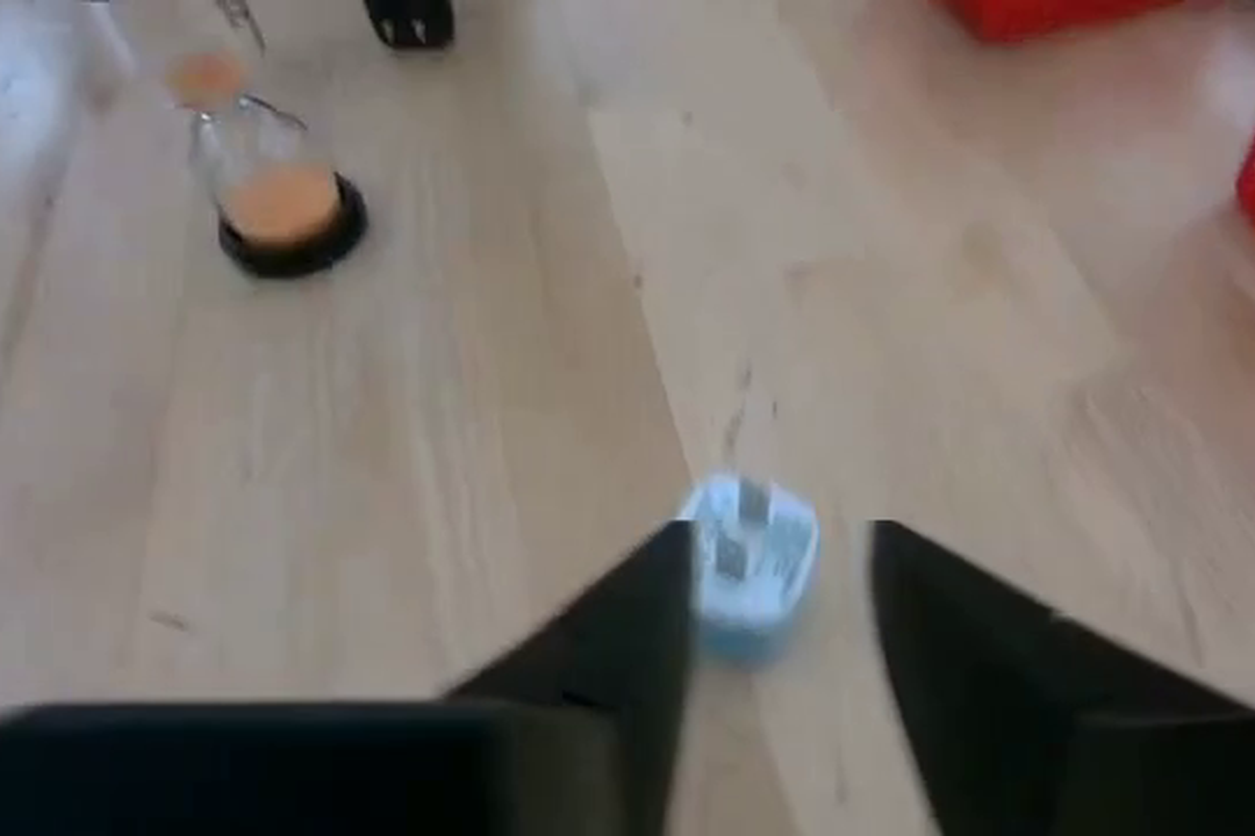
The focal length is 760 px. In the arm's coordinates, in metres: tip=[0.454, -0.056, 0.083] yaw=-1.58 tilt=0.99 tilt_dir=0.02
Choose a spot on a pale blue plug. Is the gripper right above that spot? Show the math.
Pale blue plug: pixel (749, 565)
Spot straight below the gripper: (775, 702)
Gap right in the image ≈ -0.005 m
Gap up in the image ≈ 0.024 m
Image right, in the arm's axes = (cos(yaw), sin(yaw)) = (cos(-1.58), sin(-1.58)) = (-0.009, -1.000)
Image up, in the arm's axes = (-sin(yaw), cos(yaw)) = (1.000, -0.009)
Move = gap right × image right + gap up × image up = -0.005 × (-0.009, -1.000) + 0.024 × (1.000, -0.009) = (0.024, 0.005) m
Goal = tip + move = (0.454, -0.056) + (0.024, 0.005) = (0.478, -0.051) m
Distance to move = √(0.024² + 0.005²) = 0.025 m
Lined up (within 0.02 m)? 0.025 ≥ 0.02, so no
